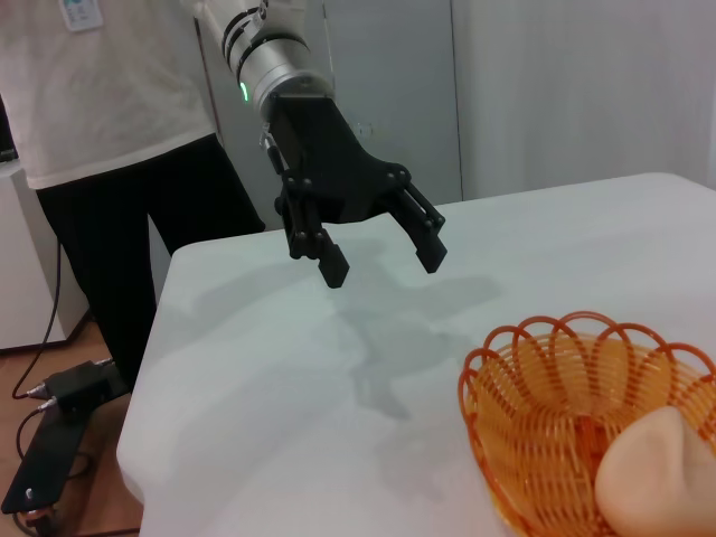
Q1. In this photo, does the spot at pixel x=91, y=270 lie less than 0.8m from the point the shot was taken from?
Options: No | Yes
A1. No

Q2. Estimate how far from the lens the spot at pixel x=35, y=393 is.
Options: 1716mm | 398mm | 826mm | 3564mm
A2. 1716mm

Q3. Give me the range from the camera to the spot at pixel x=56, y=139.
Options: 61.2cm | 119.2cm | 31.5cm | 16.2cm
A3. 119.2cm

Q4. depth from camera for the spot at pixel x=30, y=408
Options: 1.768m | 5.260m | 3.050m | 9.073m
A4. 1.768m

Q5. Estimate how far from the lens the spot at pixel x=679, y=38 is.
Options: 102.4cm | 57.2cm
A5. 102.4cm

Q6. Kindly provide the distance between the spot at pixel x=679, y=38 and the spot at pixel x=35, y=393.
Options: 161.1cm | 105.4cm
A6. 161.1cm

